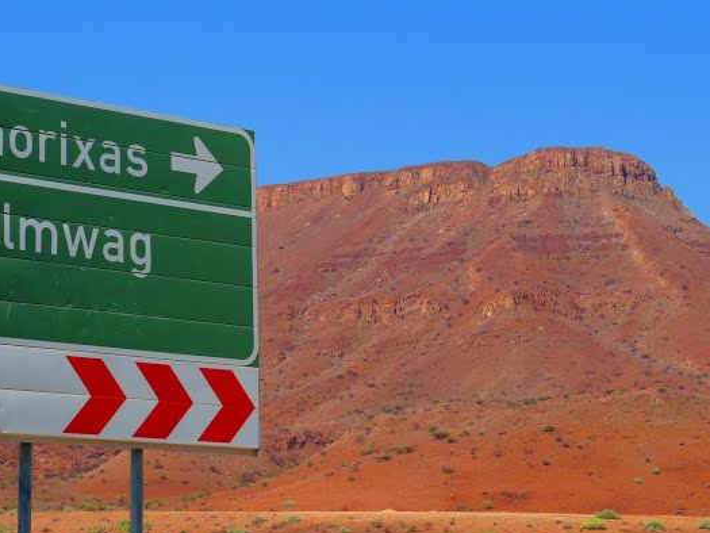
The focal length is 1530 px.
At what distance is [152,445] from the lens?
313 inches

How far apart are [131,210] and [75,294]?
576 mm

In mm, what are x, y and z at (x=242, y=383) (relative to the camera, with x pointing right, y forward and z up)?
(-608, 8304, -633)

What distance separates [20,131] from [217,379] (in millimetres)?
1681

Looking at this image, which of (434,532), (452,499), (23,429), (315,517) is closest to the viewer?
(23,429)

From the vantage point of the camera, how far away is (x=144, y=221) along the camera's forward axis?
26.4 feet

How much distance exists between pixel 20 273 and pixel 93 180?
0.66 m

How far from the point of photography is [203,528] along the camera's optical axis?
6092 cm

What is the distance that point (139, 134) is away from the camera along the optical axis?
8.09 meters

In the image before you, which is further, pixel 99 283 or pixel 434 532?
pixel 434 532

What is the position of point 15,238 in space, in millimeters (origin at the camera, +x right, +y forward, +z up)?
(-1681, 7553, 137)

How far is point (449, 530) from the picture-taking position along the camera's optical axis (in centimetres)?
5466

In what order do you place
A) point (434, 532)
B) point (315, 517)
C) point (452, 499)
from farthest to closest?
point (452, 499) → point (315, 517) → point (434, 532)

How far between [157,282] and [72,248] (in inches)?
21.0

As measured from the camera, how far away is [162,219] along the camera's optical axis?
8116 millimetres

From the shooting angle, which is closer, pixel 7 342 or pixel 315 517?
pixel 7 342

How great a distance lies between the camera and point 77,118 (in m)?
7.85

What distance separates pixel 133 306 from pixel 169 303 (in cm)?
22

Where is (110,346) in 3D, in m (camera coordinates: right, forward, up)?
(-1.25, 7.82, -0.41)

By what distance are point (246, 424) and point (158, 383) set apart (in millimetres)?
582

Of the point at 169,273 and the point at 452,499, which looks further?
the point at 452,499

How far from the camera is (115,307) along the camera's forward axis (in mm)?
7877

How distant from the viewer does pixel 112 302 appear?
7860 mm
